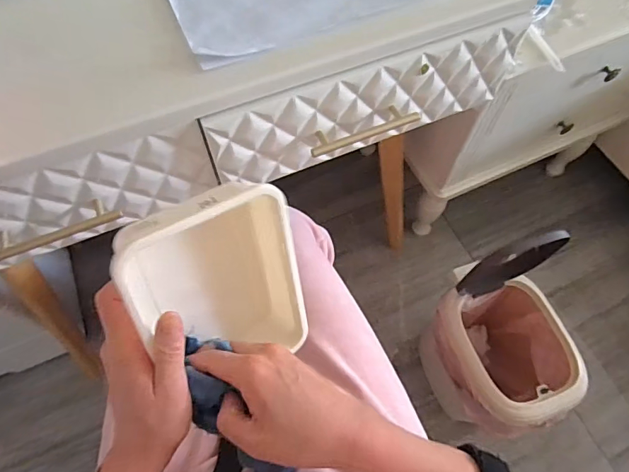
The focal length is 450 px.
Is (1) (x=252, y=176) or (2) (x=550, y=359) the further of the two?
(2) (x=550, y=359)

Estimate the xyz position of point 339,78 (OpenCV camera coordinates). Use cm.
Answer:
(2.6, -16.5, 45.4)

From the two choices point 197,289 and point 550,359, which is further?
point 550,359

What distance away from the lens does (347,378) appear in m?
0.462

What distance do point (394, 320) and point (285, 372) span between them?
2.586 ft

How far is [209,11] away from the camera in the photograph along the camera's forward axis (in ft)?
1.490

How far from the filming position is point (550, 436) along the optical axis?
959mm

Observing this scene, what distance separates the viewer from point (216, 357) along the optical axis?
343 mm

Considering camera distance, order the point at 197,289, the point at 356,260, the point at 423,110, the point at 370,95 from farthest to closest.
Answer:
the point at 356,260 > the point at 423,110 > the point at 370,95 > the point at 197,289

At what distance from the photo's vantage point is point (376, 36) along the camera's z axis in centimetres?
44.9

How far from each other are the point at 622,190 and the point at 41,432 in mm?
1485

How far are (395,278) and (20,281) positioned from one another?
792mm

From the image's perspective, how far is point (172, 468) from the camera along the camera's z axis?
45.2 centimetres

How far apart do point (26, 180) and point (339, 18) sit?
0.347 m

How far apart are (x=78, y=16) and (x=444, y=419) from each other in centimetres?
98.5

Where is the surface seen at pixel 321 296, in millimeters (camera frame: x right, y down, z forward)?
(8, 69, 531)

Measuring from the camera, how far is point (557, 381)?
782 mm

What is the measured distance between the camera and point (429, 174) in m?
0.913

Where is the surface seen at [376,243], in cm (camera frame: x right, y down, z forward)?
(16.5, 1.8, 119.4)

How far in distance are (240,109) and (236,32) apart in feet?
0.268

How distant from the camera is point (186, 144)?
45.4cm

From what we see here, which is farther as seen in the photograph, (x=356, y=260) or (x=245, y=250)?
(x=356, y=260)

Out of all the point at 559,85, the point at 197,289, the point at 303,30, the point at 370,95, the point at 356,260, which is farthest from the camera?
the point at 356,260
